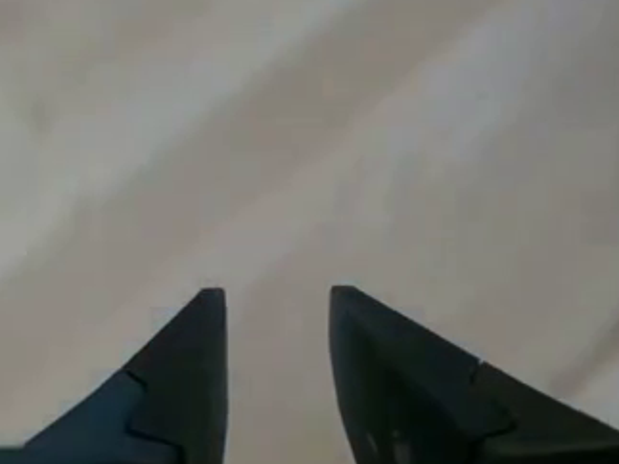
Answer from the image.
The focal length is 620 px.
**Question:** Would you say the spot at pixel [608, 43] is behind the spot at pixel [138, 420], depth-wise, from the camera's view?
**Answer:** yes

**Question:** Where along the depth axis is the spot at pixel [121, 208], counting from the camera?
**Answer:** 10.8 in

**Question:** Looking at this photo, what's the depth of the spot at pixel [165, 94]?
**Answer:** 11.2 in

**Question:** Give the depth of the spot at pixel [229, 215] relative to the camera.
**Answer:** 10.9 in

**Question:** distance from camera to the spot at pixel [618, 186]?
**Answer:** 11.7 in

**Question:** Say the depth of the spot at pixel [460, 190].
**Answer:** 11.4 in

